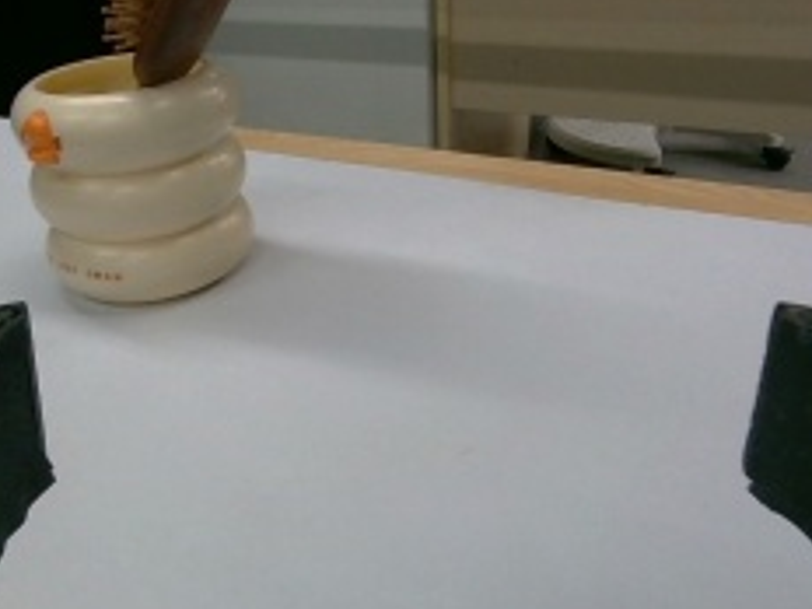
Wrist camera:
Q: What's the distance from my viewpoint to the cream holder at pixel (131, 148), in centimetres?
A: Close to 31.7 cm.
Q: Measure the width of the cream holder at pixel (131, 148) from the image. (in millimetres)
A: 95 mm wide.
